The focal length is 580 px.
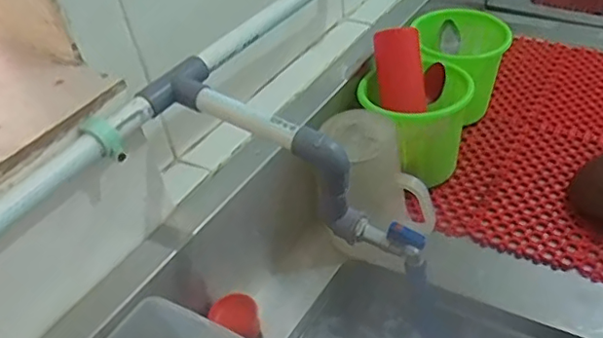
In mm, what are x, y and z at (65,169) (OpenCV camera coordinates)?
(-192, 2, 499)

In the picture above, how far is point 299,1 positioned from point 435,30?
0.31 m

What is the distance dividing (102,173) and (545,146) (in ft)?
2.11

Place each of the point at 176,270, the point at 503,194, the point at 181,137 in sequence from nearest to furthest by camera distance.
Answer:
the point at 176,270 < the point at 181,137 < the point at 503,194

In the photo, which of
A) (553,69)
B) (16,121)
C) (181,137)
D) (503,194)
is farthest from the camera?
(553,69)

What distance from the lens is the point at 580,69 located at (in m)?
1.02

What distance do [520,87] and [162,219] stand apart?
685 mm

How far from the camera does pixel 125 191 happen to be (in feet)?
1.84

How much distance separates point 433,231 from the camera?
0.76 metres

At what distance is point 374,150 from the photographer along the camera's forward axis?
65.8 cm

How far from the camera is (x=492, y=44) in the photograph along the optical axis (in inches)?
34.70

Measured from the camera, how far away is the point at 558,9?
1.10 meters

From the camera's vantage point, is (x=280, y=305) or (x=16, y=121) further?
(x=280, y=305)

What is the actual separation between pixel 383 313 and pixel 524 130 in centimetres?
40.5

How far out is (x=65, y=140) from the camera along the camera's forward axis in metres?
0.50

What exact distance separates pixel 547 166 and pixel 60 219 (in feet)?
2.16

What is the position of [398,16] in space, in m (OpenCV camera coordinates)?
(0.154, -0.237, 0.912)

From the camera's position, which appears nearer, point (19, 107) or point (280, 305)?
point (19, 107)

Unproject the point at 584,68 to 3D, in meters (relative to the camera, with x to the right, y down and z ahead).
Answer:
(0.517, -0.183, 1.020)

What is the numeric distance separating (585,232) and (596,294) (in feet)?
0.31

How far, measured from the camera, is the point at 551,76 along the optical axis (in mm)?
1013

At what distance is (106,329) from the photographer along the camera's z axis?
1.728 ft
